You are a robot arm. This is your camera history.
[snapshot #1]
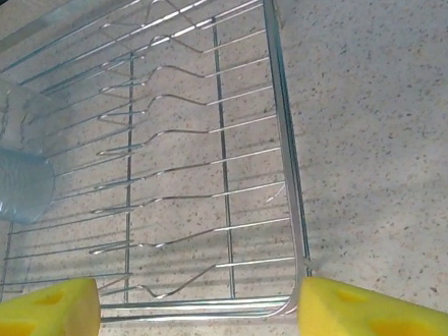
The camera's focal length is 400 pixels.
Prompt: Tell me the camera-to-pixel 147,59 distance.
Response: 0.476 m

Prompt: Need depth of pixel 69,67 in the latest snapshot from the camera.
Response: 0.548 m

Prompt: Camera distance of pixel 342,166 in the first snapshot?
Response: 0.335 m

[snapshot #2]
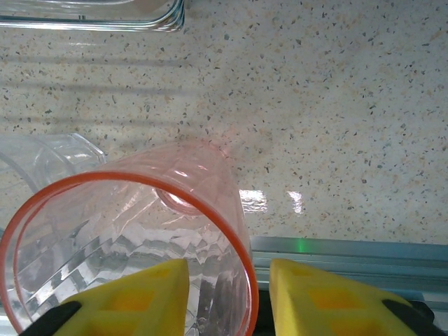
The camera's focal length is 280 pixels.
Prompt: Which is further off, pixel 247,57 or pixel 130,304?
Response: Pixel 247,57

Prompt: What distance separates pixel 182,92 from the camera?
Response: 0.202 m

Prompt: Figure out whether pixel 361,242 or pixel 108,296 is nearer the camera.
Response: Pixel 108,296

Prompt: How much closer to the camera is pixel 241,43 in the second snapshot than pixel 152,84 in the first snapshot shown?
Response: 0.270 m

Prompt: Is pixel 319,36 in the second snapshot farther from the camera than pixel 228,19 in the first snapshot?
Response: No

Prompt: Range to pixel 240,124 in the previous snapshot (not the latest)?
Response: 0.382 m

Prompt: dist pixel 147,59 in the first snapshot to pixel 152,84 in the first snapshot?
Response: 0.038 m

